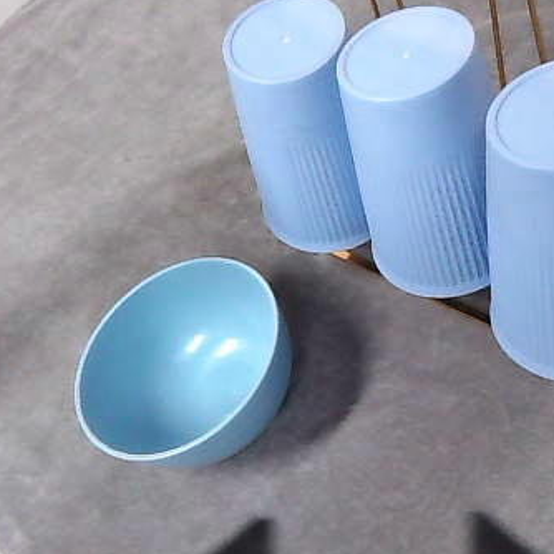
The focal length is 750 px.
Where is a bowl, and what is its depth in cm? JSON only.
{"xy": [181, 380], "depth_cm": 43.7}
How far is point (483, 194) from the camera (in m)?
0.322
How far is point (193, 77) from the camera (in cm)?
61.8
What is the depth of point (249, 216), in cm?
50.8
